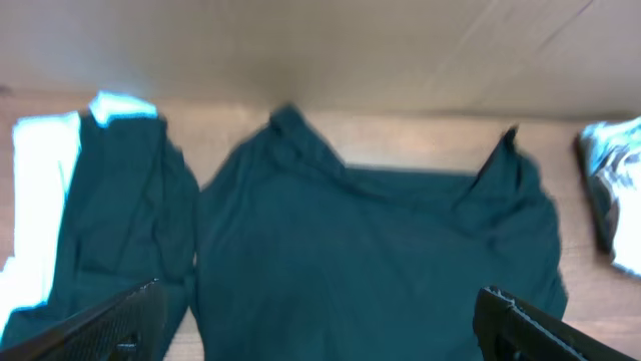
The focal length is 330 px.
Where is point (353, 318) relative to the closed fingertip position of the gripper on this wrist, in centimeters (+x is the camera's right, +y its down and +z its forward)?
(4.8, 17.0, 38.8)

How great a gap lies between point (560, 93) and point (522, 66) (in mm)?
146

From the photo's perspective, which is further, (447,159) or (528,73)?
(447,159)

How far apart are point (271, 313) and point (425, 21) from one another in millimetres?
442

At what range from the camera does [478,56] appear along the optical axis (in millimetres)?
470

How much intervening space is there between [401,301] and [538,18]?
428 mm

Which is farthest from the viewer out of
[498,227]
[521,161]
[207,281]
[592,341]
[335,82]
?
[521,161]

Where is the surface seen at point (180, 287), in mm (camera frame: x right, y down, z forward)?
(-197, 148, 454)

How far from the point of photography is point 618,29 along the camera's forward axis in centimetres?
43.4

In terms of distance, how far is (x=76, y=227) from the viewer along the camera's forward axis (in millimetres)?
453

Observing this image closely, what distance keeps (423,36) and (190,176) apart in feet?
1.30

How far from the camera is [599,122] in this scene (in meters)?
0.69

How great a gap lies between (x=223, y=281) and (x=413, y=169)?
0.37 meters

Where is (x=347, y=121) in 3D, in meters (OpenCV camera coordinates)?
(0.047, -0.111, 0.605)

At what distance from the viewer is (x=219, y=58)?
0.45 meters

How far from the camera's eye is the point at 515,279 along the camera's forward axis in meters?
0.53

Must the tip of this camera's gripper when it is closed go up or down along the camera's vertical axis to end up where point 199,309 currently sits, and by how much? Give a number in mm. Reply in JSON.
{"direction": "down", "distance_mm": 145}

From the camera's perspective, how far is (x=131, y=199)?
0.47m

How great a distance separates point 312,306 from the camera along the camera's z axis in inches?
18.98

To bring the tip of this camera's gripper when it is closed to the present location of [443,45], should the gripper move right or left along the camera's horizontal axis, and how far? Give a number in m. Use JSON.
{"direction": "right", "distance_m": 0.167}

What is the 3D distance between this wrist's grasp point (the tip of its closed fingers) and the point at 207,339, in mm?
418

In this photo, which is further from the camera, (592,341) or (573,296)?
(573,296)

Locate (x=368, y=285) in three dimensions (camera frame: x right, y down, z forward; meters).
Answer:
(0.072, 0.161, 0.504)

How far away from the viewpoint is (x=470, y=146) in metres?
0.62

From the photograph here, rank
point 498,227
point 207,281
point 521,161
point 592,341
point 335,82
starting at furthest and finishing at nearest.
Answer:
1. point 521,161
2. point 498,227
3. point 335,82
4. point 207,281
5. point 592,341

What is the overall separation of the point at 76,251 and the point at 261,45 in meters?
0.38

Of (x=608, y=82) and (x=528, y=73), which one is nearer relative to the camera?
(x=528, y=73)
